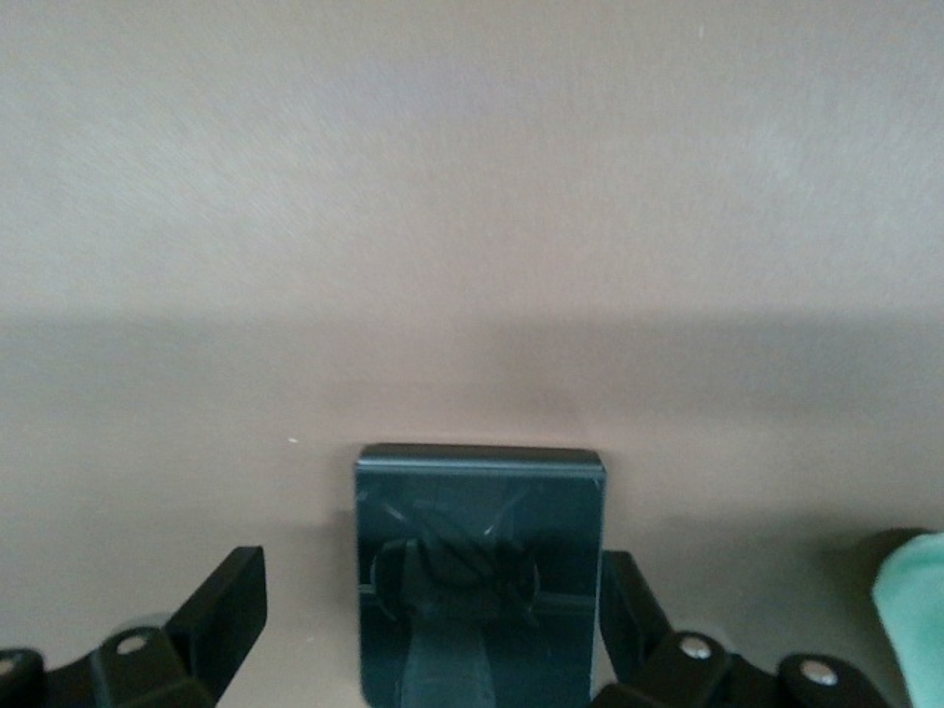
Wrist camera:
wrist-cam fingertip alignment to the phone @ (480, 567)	1.2 centimeters right; 0.1 centimeters down
